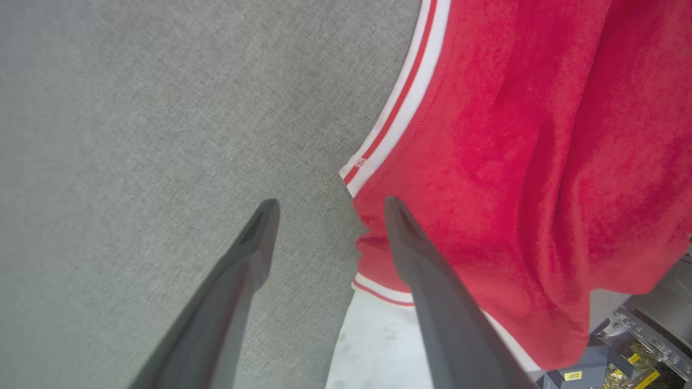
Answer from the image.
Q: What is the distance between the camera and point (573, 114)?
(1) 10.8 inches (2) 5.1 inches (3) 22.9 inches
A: 2
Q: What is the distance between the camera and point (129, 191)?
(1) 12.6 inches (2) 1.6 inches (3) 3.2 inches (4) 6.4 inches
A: 4
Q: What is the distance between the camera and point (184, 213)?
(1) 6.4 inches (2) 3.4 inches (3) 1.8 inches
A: 1
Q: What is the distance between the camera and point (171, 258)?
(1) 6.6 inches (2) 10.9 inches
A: 1
